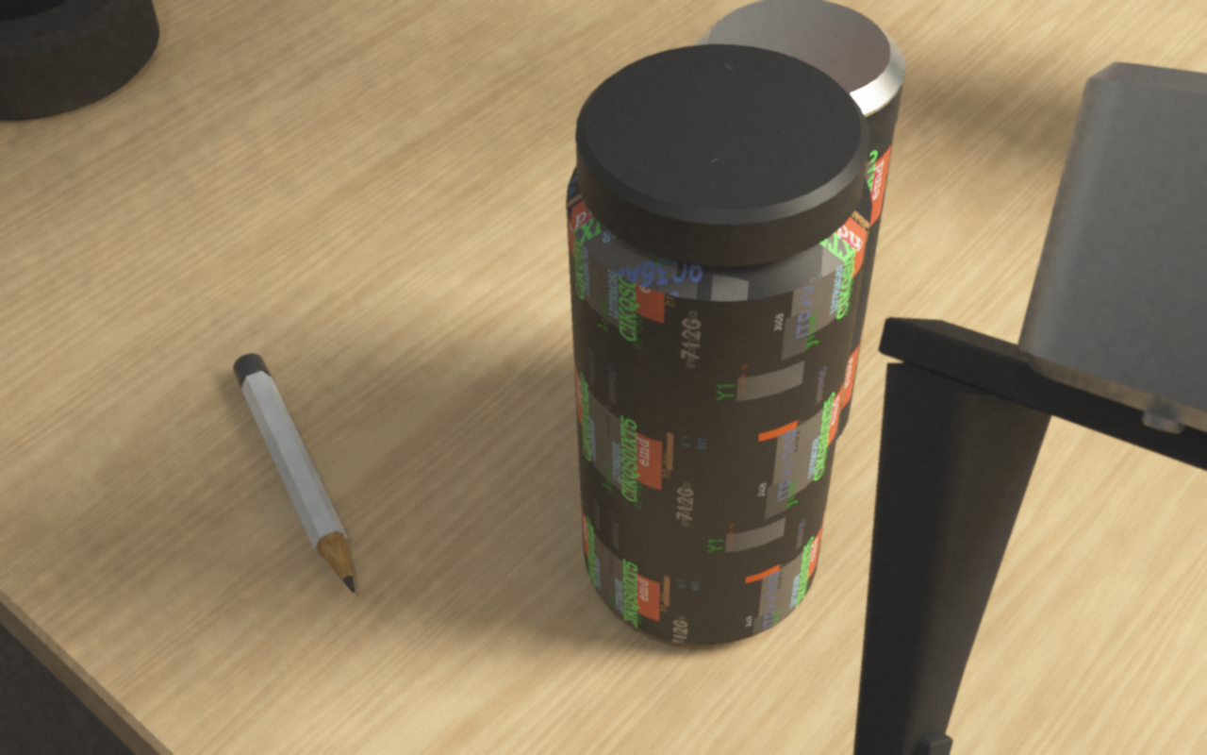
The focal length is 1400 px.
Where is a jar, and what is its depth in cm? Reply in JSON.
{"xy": [712, 330], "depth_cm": 29.0}
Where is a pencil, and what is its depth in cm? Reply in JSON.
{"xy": [294, 464], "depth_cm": 41.8}
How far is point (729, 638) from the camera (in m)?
0.375
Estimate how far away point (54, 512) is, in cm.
41.9
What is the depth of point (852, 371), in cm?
40.9
